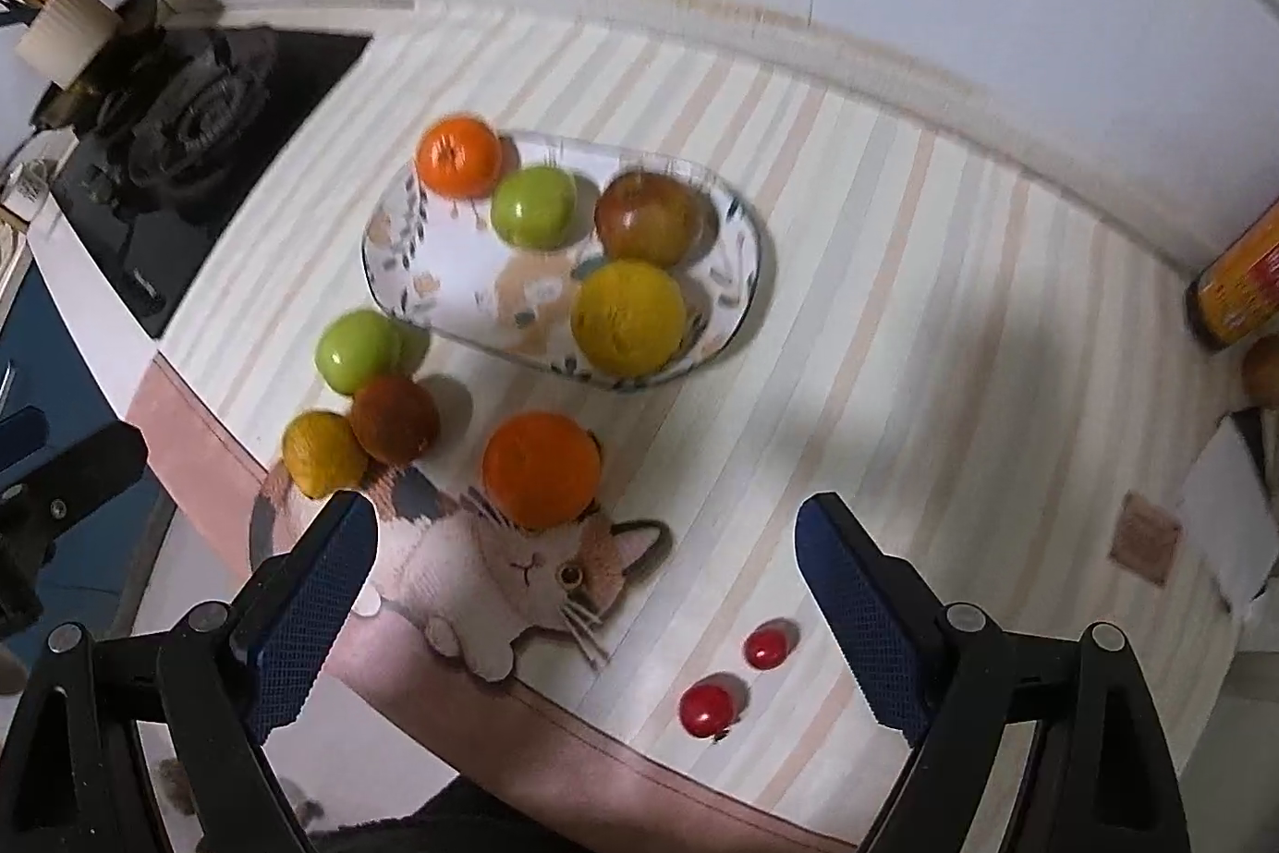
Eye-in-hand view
Which is closer to where the photo was taken from, the dark brown fruit located at (395, 416) or the orange located at (456, 157)? dark brown fruit
What does the dark brown fruit located at (395, 416) measure across? I need it in metres. Number only. 0.054
Can the hand, opened 0.04 m, get around the green apple located at (533, 203)? True or false? false
